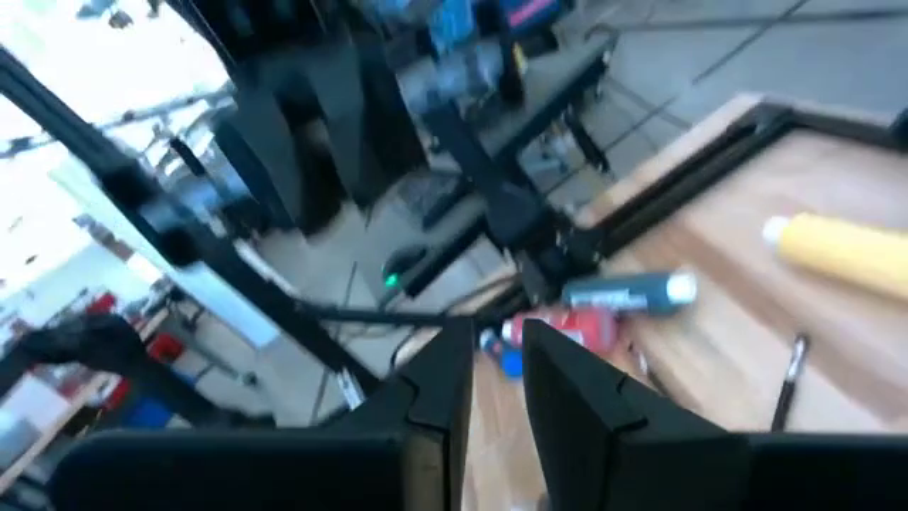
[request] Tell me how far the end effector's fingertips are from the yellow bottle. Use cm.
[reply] 43.6 cm.
